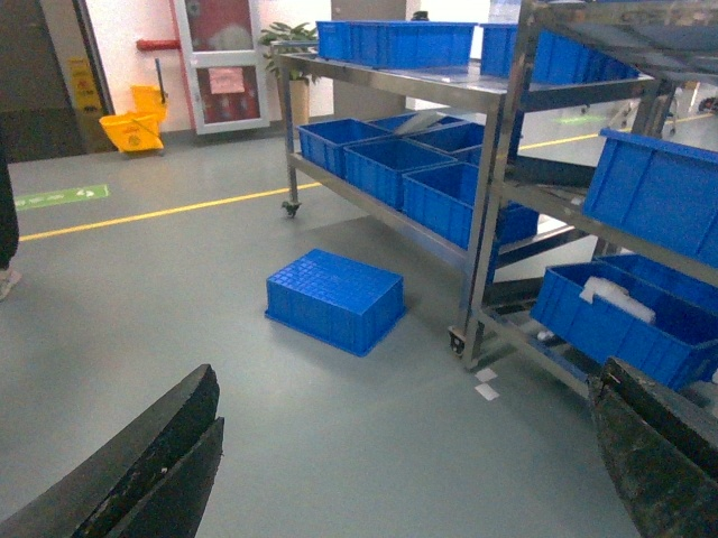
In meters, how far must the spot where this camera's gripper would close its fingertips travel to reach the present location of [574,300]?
1.28

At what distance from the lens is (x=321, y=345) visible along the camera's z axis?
1666 millimetres

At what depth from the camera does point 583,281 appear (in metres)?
1.41

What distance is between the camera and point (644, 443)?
8.2 cm

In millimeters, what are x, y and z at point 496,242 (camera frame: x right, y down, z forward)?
(362, -104, 1304)

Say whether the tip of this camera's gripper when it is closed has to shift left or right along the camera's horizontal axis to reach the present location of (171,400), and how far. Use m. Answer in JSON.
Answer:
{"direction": "left", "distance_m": 0.046}

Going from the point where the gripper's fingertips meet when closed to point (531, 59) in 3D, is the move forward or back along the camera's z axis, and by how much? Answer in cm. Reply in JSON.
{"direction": "forward", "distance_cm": 95.9}

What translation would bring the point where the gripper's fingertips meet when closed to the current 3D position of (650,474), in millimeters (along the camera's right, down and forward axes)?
(42, 13, -18)

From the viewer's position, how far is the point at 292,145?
2.48m

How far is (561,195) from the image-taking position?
1370 mm

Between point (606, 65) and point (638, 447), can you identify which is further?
point (606, 65)

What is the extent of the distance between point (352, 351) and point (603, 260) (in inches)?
34.90

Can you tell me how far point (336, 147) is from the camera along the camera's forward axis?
2.07 meters

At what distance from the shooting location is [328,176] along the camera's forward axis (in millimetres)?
2189

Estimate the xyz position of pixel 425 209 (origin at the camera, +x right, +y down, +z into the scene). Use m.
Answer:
(0.199, -0.252, 1.636)

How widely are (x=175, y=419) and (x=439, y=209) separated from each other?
1536 mm

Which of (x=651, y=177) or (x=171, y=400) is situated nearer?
(x=171, y=400)

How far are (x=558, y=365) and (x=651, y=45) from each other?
0.80 metres

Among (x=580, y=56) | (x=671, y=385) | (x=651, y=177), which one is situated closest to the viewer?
(x=651, y=177)

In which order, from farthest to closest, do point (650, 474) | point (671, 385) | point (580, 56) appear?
point (580, 56) > point (671, 385) > point (650, 474)

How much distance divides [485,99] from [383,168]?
0.64m

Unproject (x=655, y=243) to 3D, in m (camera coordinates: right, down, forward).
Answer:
(0.532, -0.065, 0.844)

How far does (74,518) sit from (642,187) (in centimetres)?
97.3

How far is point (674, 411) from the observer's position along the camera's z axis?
8.2 cm

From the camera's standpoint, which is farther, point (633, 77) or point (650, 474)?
point (633, 77)

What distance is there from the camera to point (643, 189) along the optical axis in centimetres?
84.1

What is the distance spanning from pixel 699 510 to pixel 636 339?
1.23 meters
